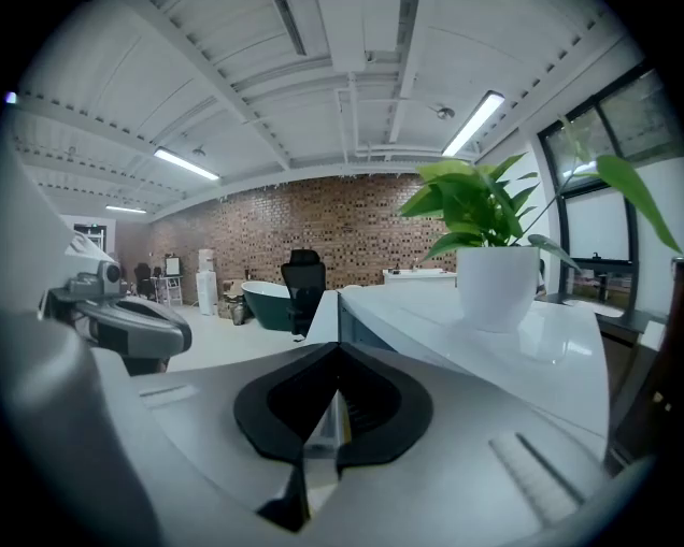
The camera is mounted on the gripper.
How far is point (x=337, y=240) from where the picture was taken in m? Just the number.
2.62
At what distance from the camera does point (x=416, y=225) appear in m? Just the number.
2.45
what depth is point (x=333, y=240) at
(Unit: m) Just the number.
2.63
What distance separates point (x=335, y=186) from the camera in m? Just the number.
2.55
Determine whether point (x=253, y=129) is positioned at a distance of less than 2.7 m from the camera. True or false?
True
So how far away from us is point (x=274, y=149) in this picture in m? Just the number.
2.03
